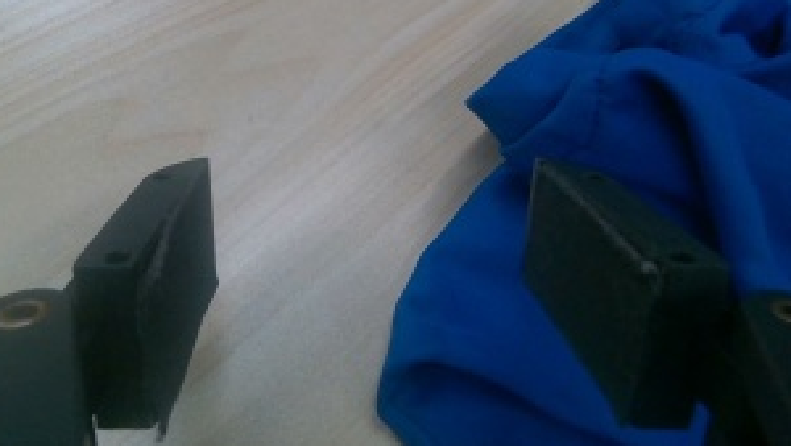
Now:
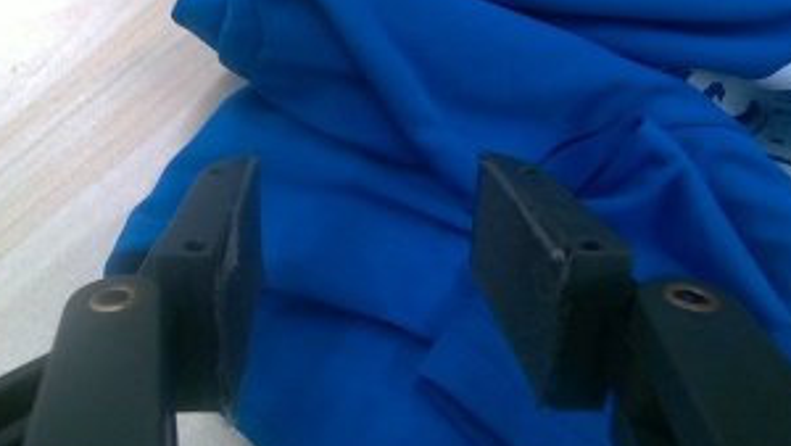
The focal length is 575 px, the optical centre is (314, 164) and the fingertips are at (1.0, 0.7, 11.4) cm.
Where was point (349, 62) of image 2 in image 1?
[690, 179]
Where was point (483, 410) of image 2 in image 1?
out of view
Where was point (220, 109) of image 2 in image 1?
[474, 194]
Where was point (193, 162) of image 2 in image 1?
[449, 252]
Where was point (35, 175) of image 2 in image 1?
[279, 243]
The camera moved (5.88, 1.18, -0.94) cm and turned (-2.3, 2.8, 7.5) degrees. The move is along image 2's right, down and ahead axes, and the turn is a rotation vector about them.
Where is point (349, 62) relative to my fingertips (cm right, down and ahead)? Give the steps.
In image 1: (690, 179)
Lens distortion: small
With the camera's turn undone = (690, 179) rotated by (2.3, -2.8, -7.5) degrees = (649, 110)
Disparity in x = 649 - 349 = 300 px
Pixels from centre = 649 - 314 = 335 px
Depth = (focal length * move right - pixels from centre * move ahead) / disparity = (575 * 5.88 - 335 * (-0.94)) / 300 = (3381 - (-314.9)) / 300 = 3695.9 / 300 = 12.3 cm
Right of the camera = (x - centre x) * depth / focal length = (349 - 314) * 12.3 / 575 = 0.7 cm
Down from the camera = (y - centre y) * depth / focal length = (62 - 164) * 12.3 / 575 = -2.2 cm
From the fingertips = (right, down, depth) - fingertips = (0.7, -2.2, 12.3) - (1.0, 0.7, 11.4) = (-0.3, -2.9, 0.9) cm
Would the fingertips close on that exact spot? no
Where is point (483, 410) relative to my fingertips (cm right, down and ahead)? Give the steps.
In image 1: out of view, so can't triangulate
Depth ≈ 10.1 cm
Right of the camera = (x - centre x) * depth / focal length = (483 - 314) * 10.1 / 575 = 3.0 cm
Down from the camera = (y - centre y) * depth / focal length = (410 - 164) * 10.1 / 575 = 4.3 cm
From the fingertips = (right, down, depth) - fingertips = (3.0, 4.3, 10.1) - (1.0, 0.7, 11.4) = (2.0, 3.6, -1.3) cm
Would the fingertips close on that exact spot? no
